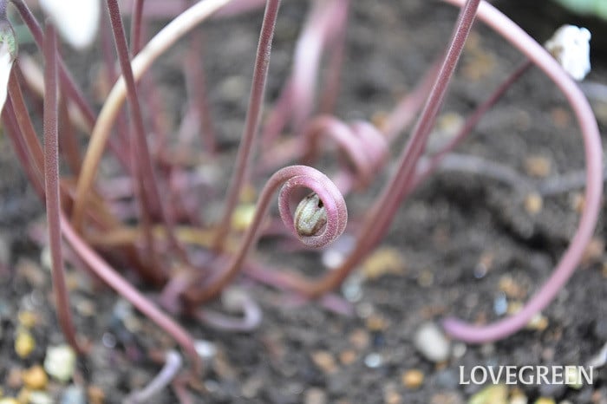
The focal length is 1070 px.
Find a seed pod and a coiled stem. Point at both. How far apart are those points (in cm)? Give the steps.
Seed pod: pixel (310, 216), depth ≈ 12.7 cm
Coiled stem: pixel (285, 198), depth ≈ 12.9 cm
Difference in the image plane ≈ 0.4 cm
Depth difference = 12.9 − 12.7 = 0.2 cm
Total distance = √(difference in the image plane² + depth difference²) = √(0.4² + 0.2²) = 0.4 cm
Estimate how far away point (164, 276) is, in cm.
17.4
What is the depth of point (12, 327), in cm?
15.9
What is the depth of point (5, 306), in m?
0.163
